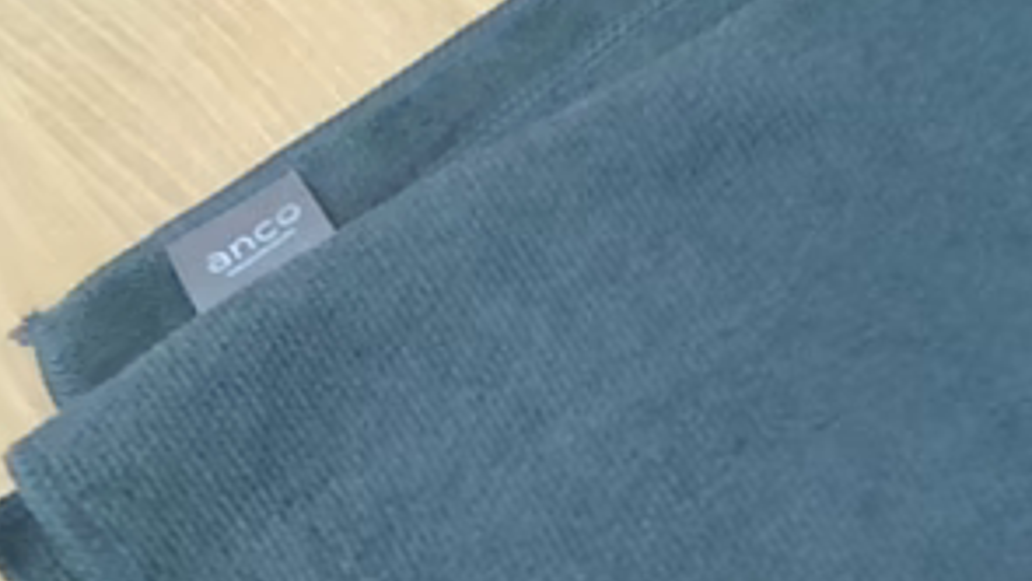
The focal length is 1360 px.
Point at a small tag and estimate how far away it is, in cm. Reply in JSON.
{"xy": [281, 225], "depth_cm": 27.0}
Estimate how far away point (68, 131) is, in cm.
30.6
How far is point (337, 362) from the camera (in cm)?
23.5
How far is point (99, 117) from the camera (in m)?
0.30
